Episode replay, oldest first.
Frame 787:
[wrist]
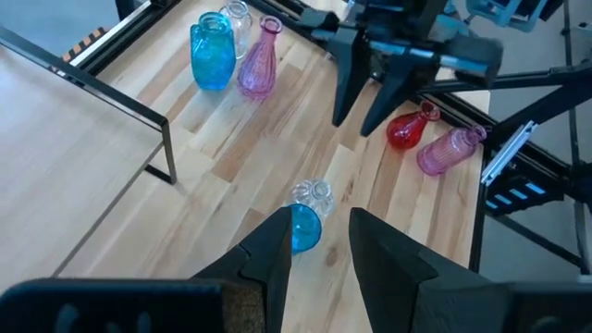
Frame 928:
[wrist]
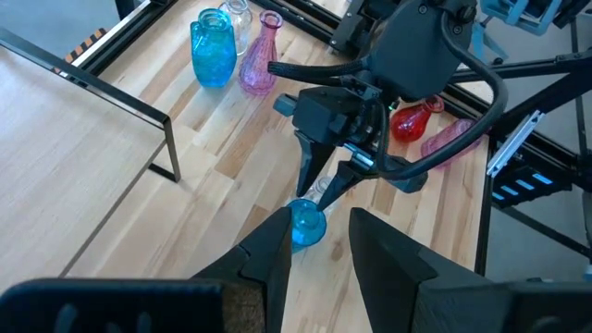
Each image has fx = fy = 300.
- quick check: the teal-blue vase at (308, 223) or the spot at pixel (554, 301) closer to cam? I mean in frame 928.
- the spot at pixel (554, 301)
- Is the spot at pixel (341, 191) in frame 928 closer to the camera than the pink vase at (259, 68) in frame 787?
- yes
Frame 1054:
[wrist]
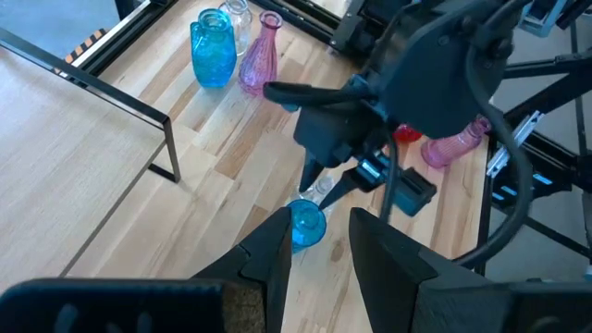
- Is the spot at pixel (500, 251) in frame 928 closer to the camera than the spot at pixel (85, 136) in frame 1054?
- no
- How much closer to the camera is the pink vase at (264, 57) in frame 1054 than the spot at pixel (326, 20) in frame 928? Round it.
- 17 centimeters
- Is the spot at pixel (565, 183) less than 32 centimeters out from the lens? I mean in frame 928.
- no
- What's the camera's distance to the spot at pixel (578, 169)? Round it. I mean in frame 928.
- around 69 centimeters
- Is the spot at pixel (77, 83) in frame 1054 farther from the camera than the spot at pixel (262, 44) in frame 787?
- no
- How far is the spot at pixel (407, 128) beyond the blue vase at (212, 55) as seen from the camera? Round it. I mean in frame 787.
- around 12 centimeters
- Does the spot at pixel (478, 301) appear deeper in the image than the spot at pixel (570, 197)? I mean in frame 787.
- no
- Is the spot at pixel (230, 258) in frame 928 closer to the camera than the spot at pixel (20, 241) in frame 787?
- yes
